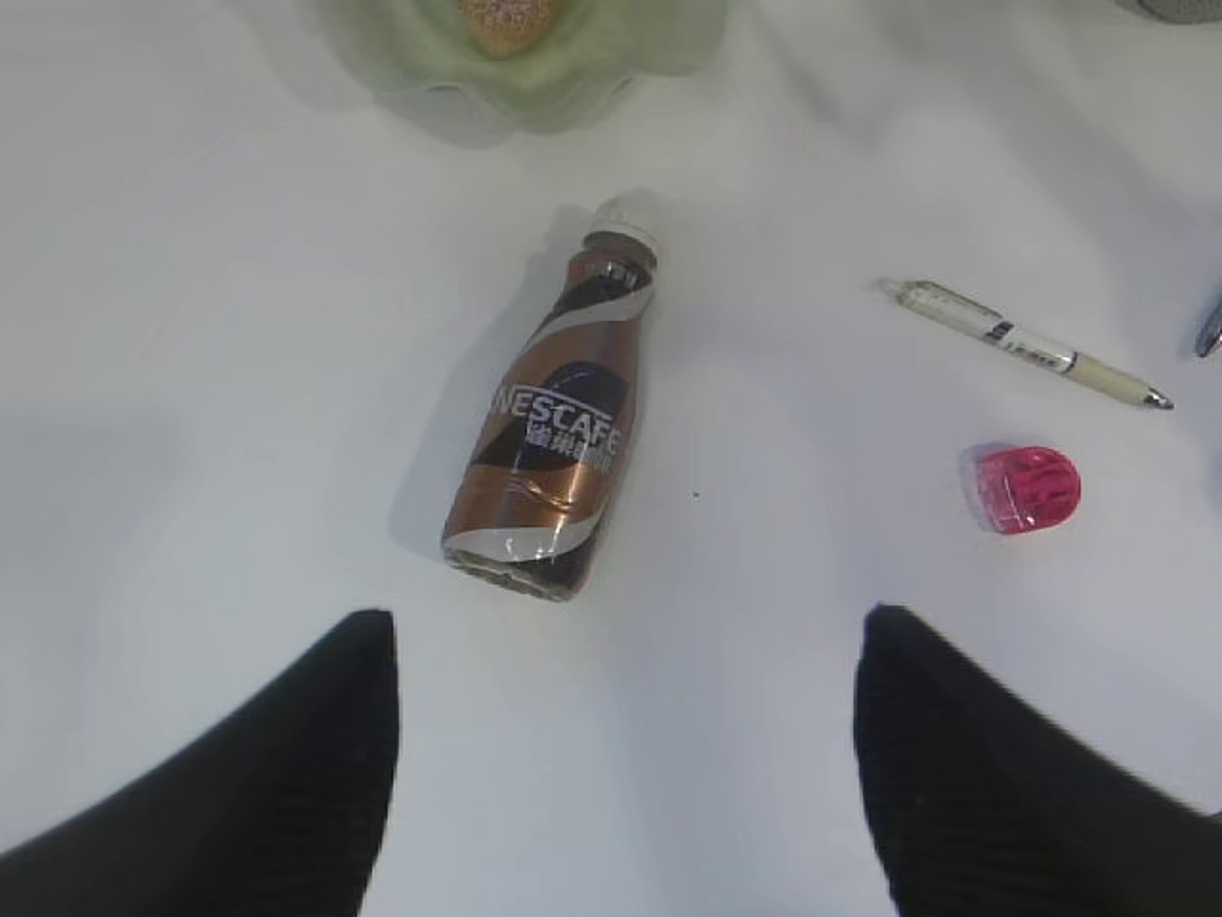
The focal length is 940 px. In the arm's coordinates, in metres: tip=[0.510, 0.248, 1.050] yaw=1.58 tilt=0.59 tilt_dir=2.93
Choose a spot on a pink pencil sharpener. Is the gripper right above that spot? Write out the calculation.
Pink pencil sharpener: at (1028, 486)
Spot straight below the gripper: (519, 638)
Gap right in the image: about 0.222 m
Gap up in the image: about 0.069 m
Image right, in the arm's axes = (cos(yaw), sin(yaw)) = (cos(1.58), sin(1.58)) = (-0.009, 1.000)
Image up, in the arm's axes = (-sin(yaw), cos(yaw)) = (-1.000, -0.009)
Move = gap right * image right + gap up * image up = 0.222 * (-0.009, 1.000) + 0.069 * (-1.000, -0.009) = (-0.071, 0.221) m
Target = tip + move = (0.510, 0.248) + (-0.071, 0.221) = (0.439, 0.469) m
Length of the move = sqrt((-0.071)^2 + 0.221^2) = 0.232 m
Lined up (within 0.02 m)? 0.232 >= 0.02, so no
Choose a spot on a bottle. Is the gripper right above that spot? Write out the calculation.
Bottle: at (545, 472)
Spot straight below the gripper: (519, 638)
Gap right in the image: about 0.005 m
Gap up in the image: about 0.061 m
Image right, in the arm's axes = (cos(yaw), sin(yaw)) = (cos(1.58), sin(1.58)) = (-0.009, 1.000)
Image up, in the arm's axes = (-sin(yaw), cos(yaw)) = (-1.000, -0.009)
Move = gap right * image right + gap up * image up = 0.005 * (-0.009, 1.000) + 0.061 * (-1.000, -0.009) = (-0.061, 0.004) m
Target = tip + move = (0.510, 0.248) + (-0.061, 0.004) = (0.449, 0.252) m
Length of the move = sqrt((-0.061)^2 + 0.004^2) = 0.061 m
Lined up (within 0.02 m)? 0.061 >= 0.02, so no
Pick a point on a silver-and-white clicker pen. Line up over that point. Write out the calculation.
Silver-and-white clicker pen: at (930, 300)
Spot straight below the gripper: (519, 638)
Gap right in the image: about 0.184 m
Gap up in the image: about 0.155 m
Image right, in the arm's axes = (cos(yaw), sin(yaw)) = (cos(1.58), sin(1.58)) = (-0.009, 1.000)
Image up, in the arm's axes = (-sin(yaw), cos(yaw)) = (-1.000, -0.009)
Move = gap right * image right + gap up * image up = 0.184 * (-0.009, 1.000) + 0.155 * (-1.000, -0.009) = (-0.157, 0.183) m
Target = tip + move = (0.510, 0.248) + (-0.157, 0.183) = (0.353, 0.431) m
Length of the move = sqrt((-0.157)^2 + 0.183^2) = 0.241 m
Lined up already (within 0.02 m)? 0.241 >= 0.02, so no
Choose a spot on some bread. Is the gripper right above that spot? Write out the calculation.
Bread: at (503, 29)
Spot straight below the gripper: (519, 638)
Gap right in the image: about -0.017 m
Gap up in the image: about 0.257 m
Image right, in the arm's axes = (cos(yaw), sin(yaw)) = (cos(1.58), sin(1.58)) = (-0.009, 1.000)
Image up, in the arm's axes = (-sin(yaw), cos(yaw)) = (-1.000, -0.009)
Move = gap right * image right + gap up * image up = -0.017 * (-0.009, 1.000) + 0.257 * (-1.000, -0.009) = (-0.257, -0.019) m
Target = tip + move = (0.510, 0.248) + (-0.257, -0.019) = (0.253, 0.229) m
Length of the move = sqrt((-0.257)^2 + (-0.019)^2) = 0.258 m
Lined up (within 0.02 m)? 0.258 >= 0.02, so no
